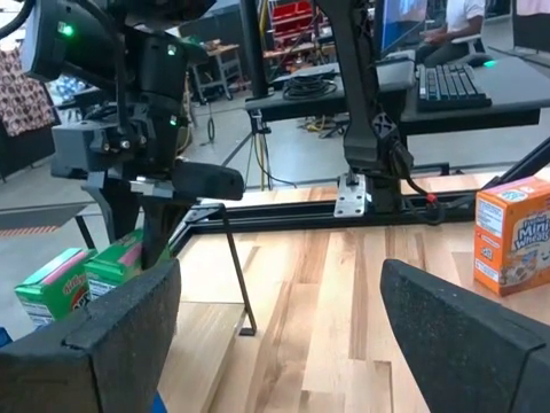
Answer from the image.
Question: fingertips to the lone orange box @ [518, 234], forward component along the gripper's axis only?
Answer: 26.4 cm

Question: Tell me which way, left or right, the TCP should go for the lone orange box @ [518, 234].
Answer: Right

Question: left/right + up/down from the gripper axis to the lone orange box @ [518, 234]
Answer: Right by 27.7 cm, down by 10.3 cm

